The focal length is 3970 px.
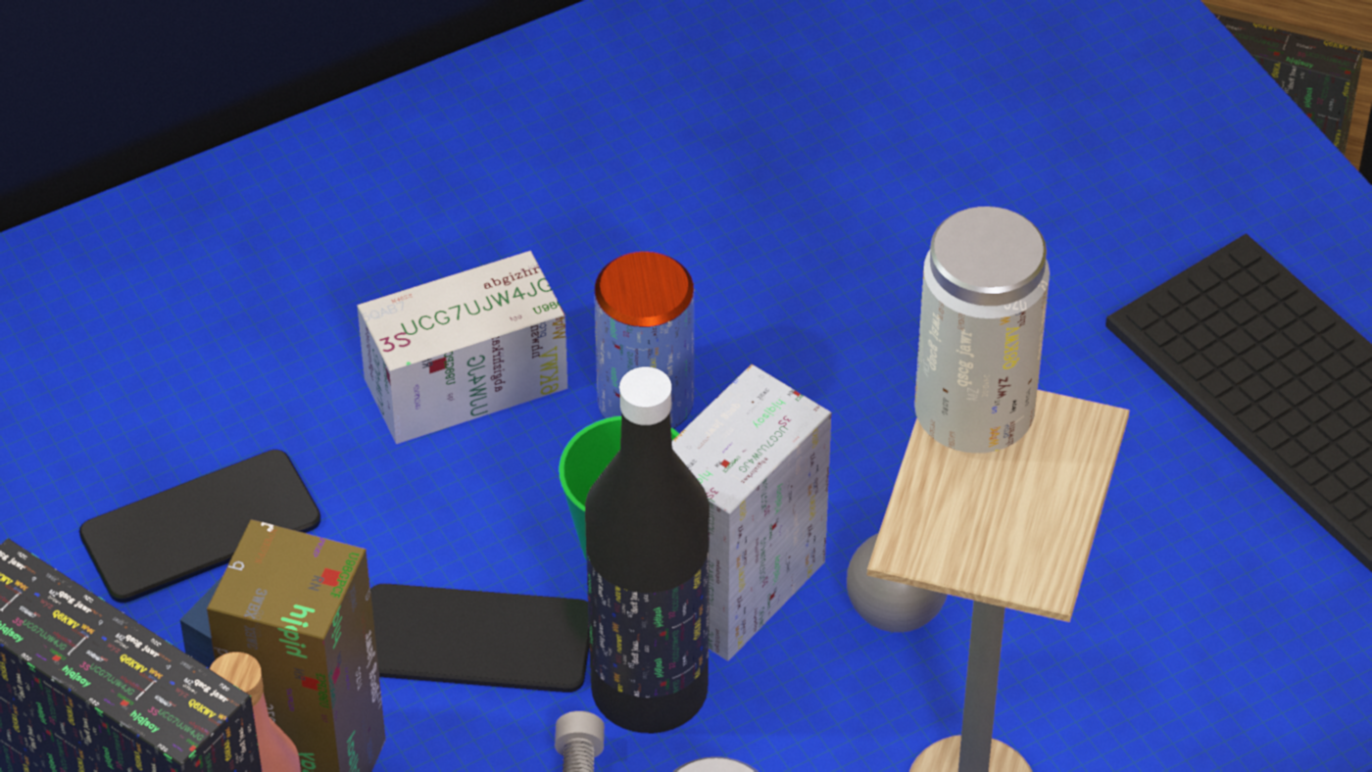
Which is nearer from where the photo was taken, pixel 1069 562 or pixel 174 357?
pixel 1069 562

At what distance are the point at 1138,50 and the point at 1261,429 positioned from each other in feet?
1.237

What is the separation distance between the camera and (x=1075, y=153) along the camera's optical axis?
286.4cm

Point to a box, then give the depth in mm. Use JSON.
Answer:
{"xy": [759, 500], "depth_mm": 2482}

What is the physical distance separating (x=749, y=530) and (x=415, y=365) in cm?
28.3

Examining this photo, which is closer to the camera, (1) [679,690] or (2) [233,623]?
(2) [233,623]

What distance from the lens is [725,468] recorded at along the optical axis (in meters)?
2.477

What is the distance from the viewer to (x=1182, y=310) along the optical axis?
2745 millimetres

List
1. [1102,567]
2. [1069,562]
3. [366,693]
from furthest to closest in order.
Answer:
[1102,567], [366,693], [1069,562]

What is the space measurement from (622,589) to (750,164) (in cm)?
52.4

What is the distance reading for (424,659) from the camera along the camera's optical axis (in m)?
2.566

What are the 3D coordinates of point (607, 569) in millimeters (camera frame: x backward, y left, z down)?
(-2421, 48, 112)

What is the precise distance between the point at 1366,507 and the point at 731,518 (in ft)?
1.500

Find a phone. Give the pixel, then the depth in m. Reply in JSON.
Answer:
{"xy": [480, 637], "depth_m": 2.578}

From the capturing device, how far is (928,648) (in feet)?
8.471

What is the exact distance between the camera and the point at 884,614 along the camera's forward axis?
2.551 m

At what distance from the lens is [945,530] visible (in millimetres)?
2250

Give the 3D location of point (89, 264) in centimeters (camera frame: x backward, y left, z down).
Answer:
(-279.6, 42.0, -8.6)

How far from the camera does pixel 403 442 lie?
2.693 metres
